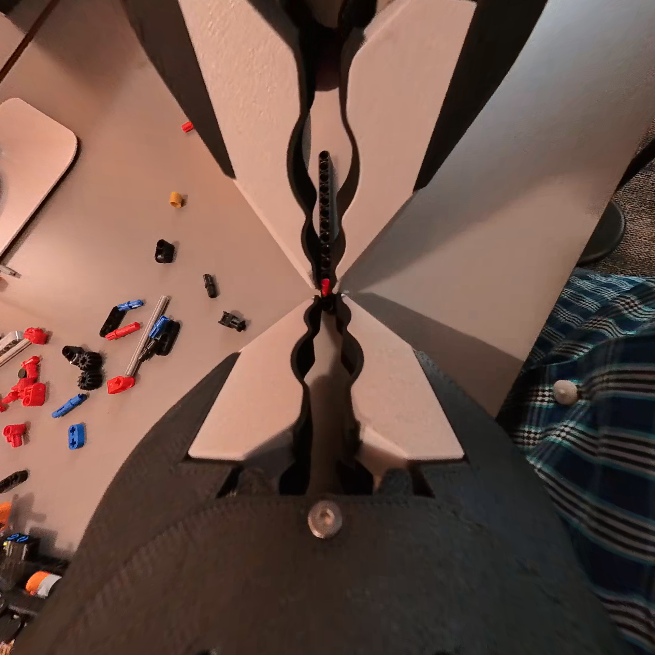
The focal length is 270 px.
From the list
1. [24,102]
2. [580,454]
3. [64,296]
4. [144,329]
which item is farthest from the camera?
[24,102]

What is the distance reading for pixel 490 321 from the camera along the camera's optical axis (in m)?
0.132

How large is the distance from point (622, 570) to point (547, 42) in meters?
0.246

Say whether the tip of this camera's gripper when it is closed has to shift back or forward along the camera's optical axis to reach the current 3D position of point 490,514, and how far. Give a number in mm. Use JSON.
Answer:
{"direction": "back", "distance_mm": 99}

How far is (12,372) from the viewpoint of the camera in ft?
0.677

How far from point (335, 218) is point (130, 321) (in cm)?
15.5

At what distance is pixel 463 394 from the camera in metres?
0.078

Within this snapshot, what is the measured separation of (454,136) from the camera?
0.076m

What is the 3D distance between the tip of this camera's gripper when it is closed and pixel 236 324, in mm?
55

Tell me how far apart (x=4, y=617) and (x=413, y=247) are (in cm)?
26.4

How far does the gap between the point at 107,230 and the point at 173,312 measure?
4.05 inches

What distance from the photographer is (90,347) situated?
19.3 cm

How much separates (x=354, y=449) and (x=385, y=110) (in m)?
0.090

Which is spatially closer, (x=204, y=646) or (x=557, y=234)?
(x=204, y=646)

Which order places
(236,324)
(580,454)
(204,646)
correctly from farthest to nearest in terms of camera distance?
(236,324) → (580,454) → (204,646)

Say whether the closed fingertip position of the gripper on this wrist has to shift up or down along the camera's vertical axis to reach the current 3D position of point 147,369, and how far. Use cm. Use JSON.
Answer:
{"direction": "down", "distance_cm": 4.2}

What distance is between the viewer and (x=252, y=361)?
90 millimetres

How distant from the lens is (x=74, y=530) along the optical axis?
0.164 m

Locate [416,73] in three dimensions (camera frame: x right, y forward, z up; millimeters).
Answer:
(21, 66, 61)

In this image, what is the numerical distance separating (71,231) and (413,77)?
0.921 ft

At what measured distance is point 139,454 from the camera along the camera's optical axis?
64 mm

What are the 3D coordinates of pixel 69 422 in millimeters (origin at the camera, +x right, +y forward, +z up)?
(-171, 183, -63)

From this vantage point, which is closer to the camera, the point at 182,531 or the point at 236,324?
the point at 182,531

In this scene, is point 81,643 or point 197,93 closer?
point 81,643

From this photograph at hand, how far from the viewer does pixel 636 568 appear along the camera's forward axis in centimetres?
7.2

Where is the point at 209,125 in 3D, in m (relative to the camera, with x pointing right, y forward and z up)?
(-0.034, 0.078, 0.057)

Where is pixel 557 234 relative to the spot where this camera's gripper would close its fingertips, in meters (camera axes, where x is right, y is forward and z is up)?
(0.111, -0.019, 0.029)
